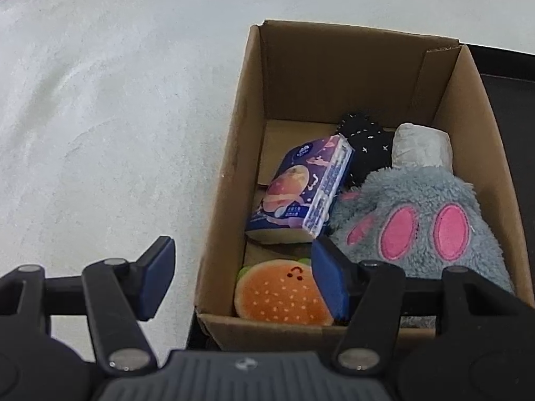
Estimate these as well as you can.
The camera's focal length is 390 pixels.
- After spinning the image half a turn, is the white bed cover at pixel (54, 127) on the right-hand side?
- yes
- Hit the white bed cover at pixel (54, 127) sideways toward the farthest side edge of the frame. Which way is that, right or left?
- right
